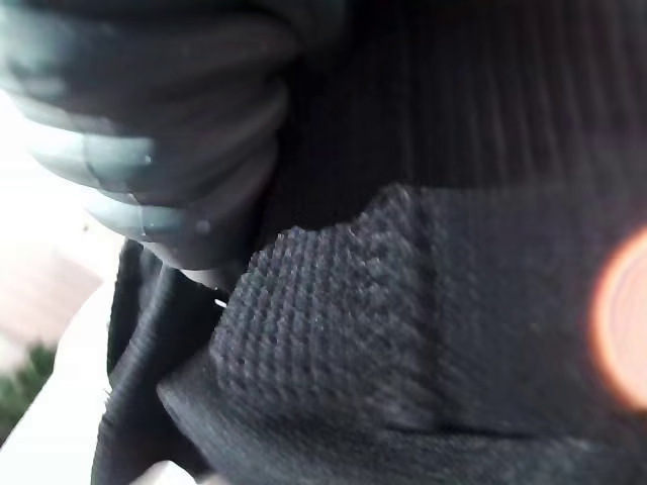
What's the depth of the point at (637, 158) in this frame?
Answer: I'd say 0.073 m.
Are the camera and the point at (613, 47) separated by more than 0.17 m? Answer yes or no.
Answer: No
At what distance from the camera does the point at (596, 151) appear?
Answer: Close to 0.077 m.
how far away is the point at (425, 343) from the camera in this shot
Answer: The depth is 0.063 m.
How much is the distance from the point at (611, 146) to the point at (613, 47)?
Answer: About 0.023 m apart.
